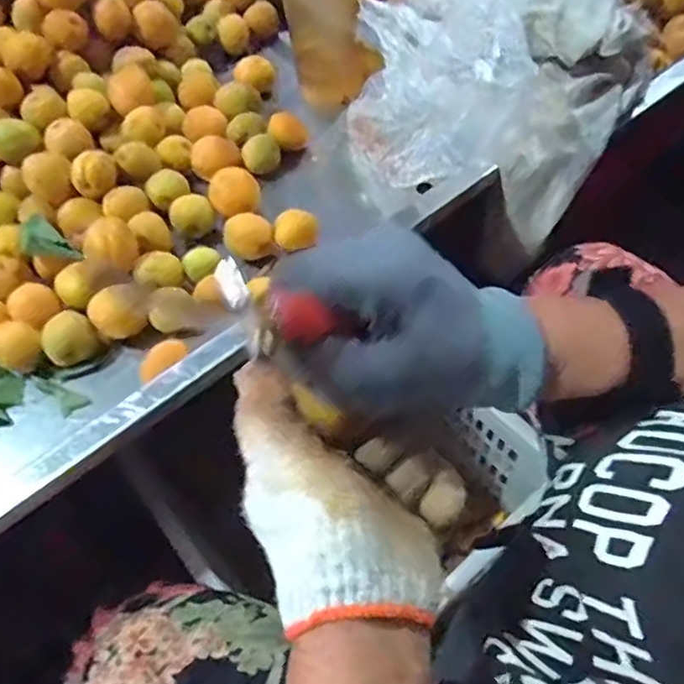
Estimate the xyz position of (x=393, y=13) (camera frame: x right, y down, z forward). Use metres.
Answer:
(0.051, -0.320, 0.590)

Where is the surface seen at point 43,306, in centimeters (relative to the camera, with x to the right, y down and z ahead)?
(-28.3, -3.3, 58.7)

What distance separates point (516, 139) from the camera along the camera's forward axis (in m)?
0.583

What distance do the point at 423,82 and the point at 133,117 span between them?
317mm

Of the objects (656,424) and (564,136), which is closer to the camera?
(656,424)

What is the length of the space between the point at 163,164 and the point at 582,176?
0.444 meters

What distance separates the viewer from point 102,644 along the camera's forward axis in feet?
1.499

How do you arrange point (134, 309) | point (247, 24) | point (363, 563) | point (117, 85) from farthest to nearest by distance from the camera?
point (247, 24) > point (117, 85) > point (134, 309) > point (363, 563)

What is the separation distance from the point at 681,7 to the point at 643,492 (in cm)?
77.5

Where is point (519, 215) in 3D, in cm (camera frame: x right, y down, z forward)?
(18.6, -13.2, 62.4)

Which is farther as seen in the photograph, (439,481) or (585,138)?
(585,138)

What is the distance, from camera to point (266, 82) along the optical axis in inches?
31.01

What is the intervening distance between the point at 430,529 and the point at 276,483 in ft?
0.250

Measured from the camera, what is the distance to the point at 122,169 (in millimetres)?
653

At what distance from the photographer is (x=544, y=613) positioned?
0.283 m

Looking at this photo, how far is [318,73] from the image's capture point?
0.756 metres

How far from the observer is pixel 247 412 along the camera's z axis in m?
0.260

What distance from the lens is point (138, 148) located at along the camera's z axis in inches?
25.86

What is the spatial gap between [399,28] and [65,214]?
1.246 ft

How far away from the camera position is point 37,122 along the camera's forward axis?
683 millimetres

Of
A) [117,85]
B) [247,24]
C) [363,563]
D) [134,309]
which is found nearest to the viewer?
[363,563]

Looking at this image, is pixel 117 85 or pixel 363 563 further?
pixel 117 85

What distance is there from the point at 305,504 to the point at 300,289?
0.274 feet
